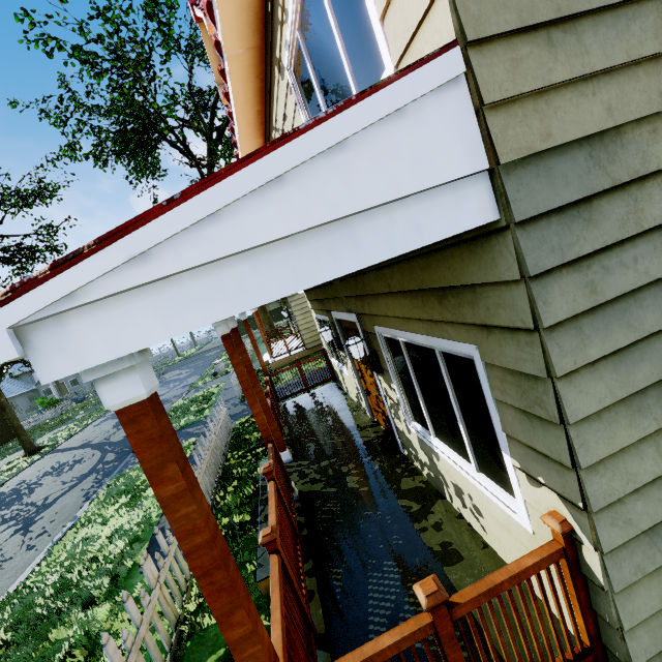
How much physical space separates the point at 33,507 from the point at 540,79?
14.9 metres

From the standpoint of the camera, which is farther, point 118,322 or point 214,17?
point 214,17

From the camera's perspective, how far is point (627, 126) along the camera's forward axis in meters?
1.55

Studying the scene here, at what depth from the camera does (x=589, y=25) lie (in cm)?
146

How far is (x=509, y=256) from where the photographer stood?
154cm

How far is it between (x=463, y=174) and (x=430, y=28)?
2.30 feet

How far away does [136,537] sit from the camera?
6.37m

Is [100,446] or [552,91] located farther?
[100,446]

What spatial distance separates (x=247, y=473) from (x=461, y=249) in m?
6.68

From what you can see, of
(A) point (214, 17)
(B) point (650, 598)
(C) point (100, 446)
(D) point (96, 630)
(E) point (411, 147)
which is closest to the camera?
(E) point (411, 147)

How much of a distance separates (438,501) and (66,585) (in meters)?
6.25

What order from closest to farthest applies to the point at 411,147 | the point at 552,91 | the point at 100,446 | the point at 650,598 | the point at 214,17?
the point at 411,147 < the point at 552,91 < the point at 650,598 < the point at 214,17 < the point at 100,446

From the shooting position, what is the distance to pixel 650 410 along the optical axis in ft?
5.57

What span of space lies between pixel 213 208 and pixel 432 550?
357cm

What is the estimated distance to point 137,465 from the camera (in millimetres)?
10297

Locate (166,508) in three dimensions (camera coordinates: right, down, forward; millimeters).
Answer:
(-698, 751, 1401)

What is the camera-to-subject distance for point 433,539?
3344 mm

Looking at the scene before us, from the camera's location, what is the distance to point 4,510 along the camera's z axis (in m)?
10.9

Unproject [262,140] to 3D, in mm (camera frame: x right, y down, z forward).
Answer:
(-1309, -3631, 6297)

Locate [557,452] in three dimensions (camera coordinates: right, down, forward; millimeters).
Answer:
(1177, 633, 1724)

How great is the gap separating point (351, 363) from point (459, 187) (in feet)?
16.6

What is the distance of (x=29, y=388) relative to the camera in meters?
52.9

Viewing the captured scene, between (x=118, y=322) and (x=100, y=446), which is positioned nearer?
(x=118, y=322)
